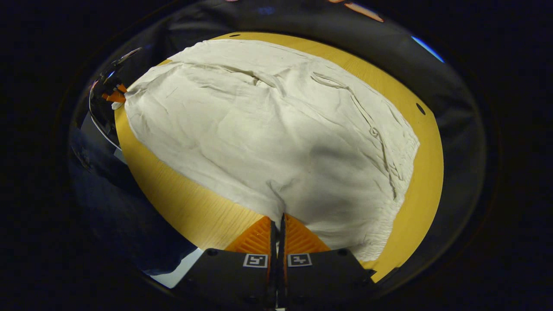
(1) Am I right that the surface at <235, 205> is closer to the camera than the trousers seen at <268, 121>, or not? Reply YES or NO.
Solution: YES
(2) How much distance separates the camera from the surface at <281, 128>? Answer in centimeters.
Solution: 17.8 centimeters
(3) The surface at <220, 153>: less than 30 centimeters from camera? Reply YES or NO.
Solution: YES
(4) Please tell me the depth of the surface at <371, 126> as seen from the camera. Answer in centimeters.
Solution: 19.0 centimeters
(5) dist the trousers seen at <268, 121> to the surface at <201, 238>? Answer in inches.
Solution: 7.8 inches
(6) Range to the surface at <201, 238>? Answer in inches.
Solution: 5.1 inches
